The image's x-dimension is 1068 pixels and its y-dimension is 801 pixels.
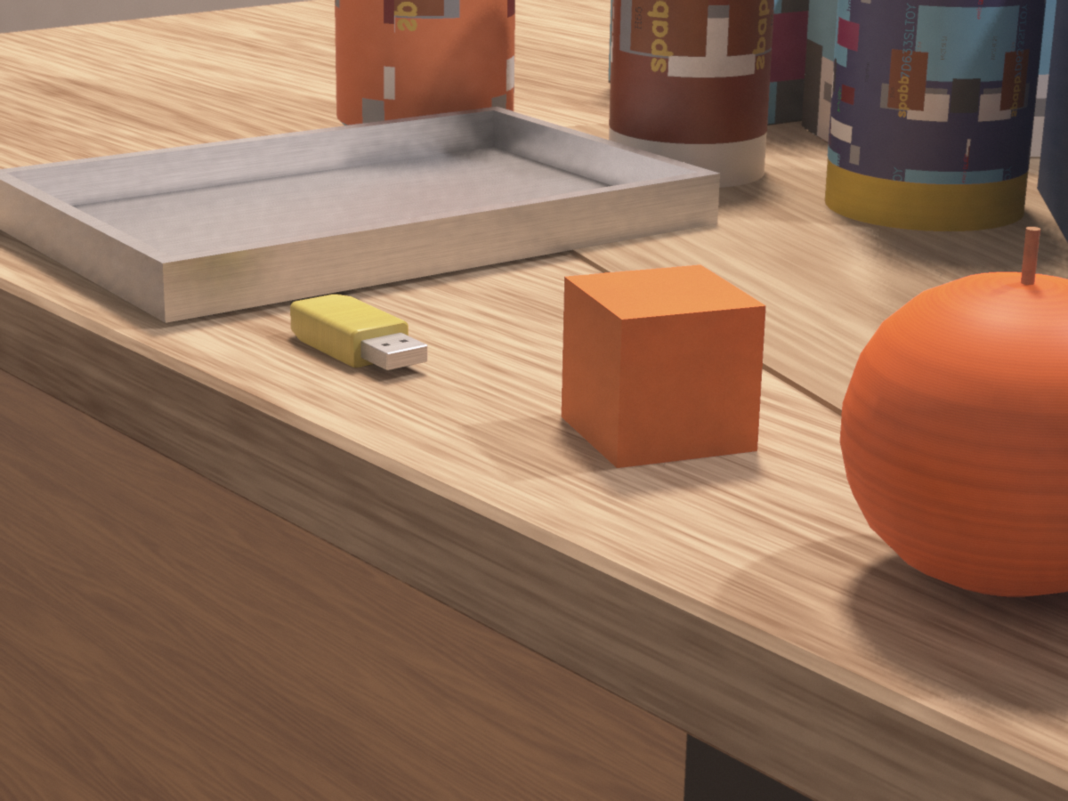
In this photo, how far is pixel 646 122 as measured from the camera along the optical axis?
2.197ft

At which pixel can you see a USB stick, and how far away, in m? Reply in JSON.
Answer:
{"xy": [355, 333], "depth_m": 0.493}

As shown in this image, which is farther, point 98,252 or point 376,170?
point 376,170

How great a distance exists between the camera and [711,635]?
0.37 meters

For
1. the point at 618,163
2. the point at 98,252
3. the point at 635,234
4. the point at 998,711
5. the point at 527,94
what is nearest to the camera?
the point at 998,711

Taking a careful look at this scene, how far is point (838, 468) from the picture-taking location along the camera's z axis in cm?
43.9

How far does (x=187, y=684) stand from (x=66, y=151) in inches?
47.31

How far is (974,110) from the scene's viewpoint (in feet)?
2.01

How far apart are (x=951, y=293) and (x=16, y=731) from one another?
5.026 ft

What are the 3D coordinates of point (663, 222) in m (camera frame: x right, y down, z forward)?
(0.040, -0.054, 0.615)

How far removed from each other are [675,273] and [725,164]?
222 millimetres

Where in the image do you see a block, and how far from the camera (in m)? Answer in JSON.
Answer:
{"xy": [662, 364], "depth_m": 0.432}

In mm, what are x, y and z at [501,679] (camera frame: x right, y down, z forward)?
(-30, 260, 1874)

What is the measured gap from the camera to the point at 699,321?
0.43m

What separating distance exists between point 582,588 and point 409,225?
7.49 inches

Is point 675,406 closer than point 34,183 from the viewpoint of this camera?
Yes

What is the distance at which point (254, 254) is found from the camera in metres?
0.53

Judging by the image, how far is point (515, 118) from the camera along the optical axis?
69.9cm

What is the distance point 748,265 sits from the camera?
584 mm
